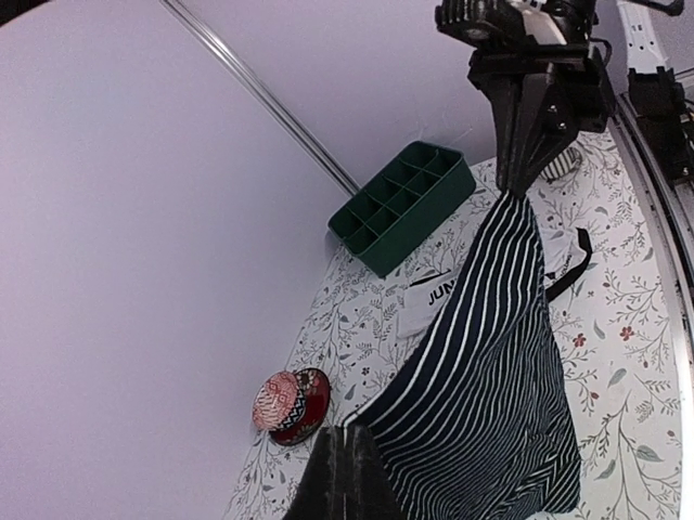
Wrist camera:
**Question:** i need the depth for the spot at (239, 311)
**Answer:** 72.9 cm

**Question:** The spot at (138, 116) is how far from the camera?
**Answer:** 64.7 cm

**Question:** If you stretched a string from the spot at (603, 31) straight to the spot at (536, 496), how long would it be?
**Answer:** 79.7 cm

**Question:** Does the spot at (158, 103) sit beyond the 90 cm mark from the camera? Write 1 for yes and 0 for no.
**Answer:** 0

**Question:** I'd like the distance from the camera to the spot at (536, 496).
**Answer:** 23.5 cm

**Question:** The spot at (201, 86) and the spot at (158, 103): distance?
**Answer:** 12.7 cm

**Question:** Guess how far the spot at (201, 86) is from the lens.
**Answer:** 77.1 cm

